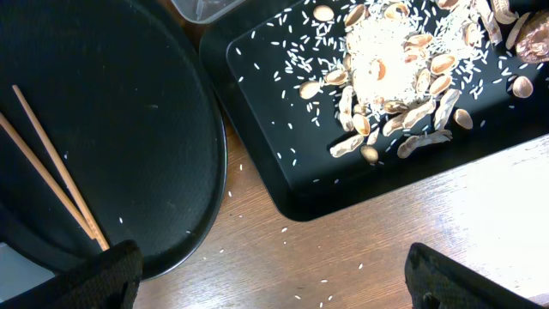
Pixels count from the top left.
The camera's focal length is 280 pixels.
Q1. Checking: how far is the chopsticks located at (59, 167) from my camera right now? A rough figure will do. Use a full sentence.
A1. The camera sees the chopsticks located at (59, 167) at a depth of 0.33 m.

